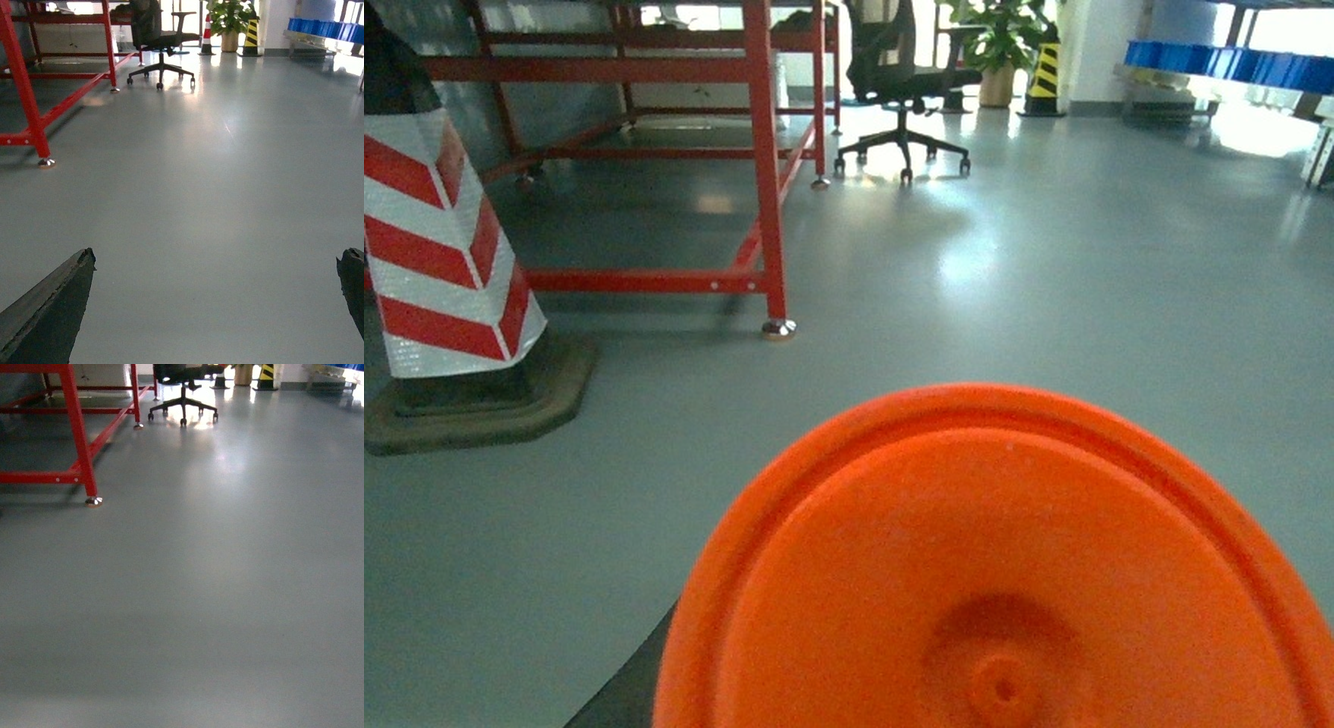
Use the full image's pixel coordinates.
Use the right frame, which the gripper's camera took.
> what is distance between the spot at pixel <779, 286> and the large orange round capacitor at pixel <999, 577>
1.309 m
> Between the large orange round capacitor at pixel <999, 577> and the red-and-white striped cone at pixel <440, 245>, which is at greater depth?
the red-and-white striped cone
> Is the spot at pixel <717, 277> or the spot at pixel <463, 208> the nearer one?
the spot at pixel <463, 208>
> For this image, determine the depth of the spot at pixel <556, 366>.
1.235 m
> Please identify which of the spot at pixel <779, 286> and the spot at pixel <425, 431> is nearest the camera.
the spot at pixel <425, 431>
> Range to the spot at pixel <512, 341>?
1.095 m
